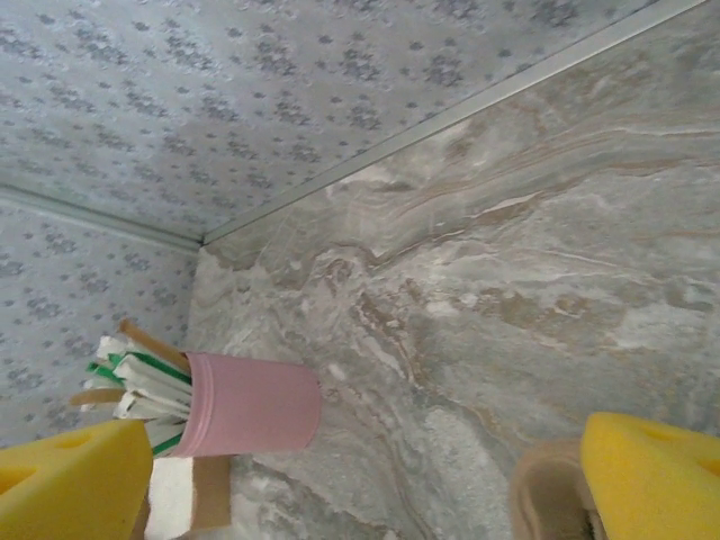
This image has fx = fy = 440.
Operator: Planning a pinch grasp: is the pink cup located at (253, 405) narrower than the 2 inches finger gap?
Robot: no
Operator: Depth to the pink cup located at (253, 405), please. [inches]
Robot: 18.0
